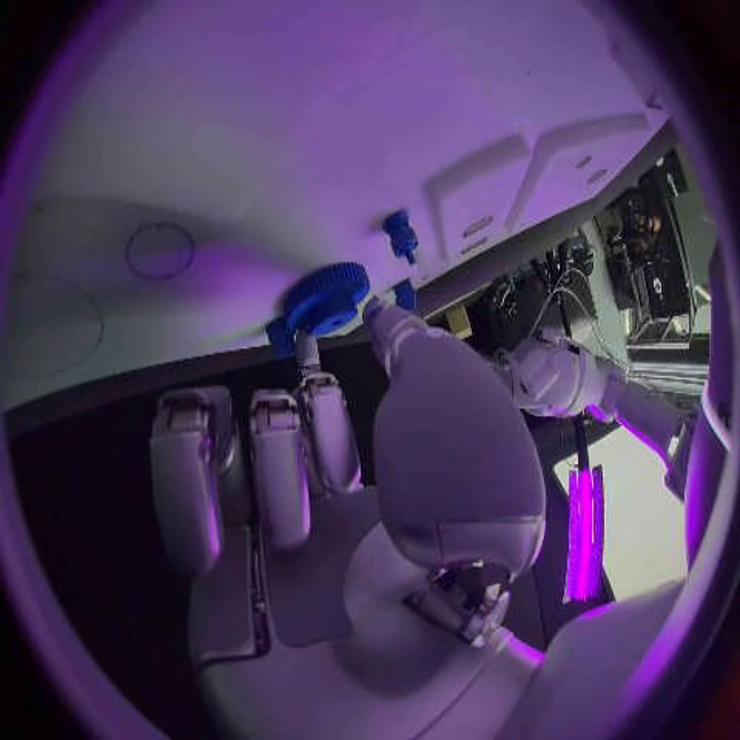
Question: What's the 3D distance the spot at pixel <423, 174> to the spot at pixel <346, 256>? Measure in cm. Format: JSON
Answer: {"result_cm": 5.5}

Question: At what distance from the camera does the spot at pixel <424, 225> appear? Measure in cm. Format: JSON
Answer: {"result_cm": 11.1}

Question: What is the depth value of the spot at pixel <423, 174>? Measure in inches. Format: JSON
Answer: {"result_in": 2.7}

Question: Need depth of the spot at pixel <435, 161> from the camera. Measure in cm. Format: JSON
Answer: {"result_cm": 6.4}

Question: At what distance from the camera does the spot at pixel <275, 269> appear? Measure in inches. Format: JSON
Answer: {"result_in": 3.5}

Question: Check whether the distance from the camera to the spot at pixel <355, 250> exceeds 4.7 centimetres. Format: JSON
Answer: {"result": true}

